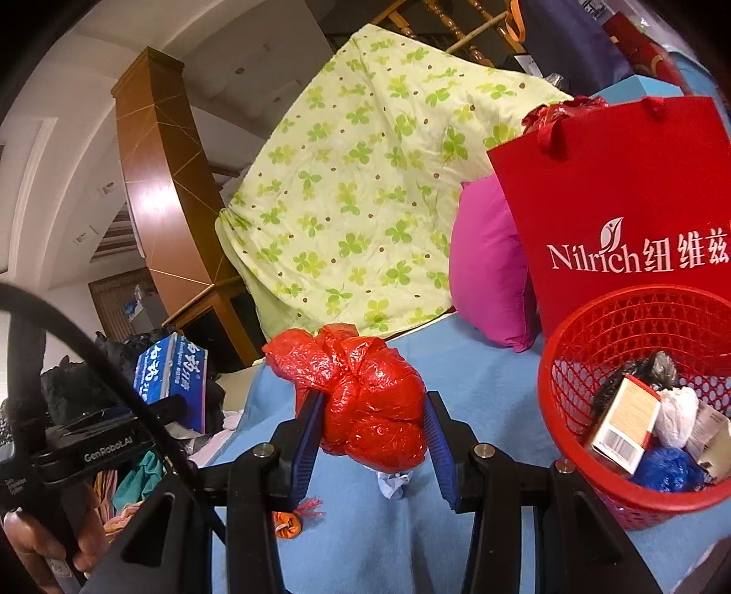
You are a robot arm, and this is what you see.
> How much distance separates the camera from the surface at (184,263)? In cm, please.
~106.7cm.
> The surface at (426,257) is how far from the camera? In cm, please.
~103.0cm.
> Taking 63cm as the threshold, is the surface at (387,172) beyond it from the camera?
Yes.
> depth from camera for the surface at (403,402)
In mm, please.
~111mm.
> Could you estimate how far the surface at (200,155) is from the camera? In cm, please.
~119.3cm.
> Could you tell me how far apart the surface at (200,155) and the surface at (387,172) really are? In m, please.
~1.132m.
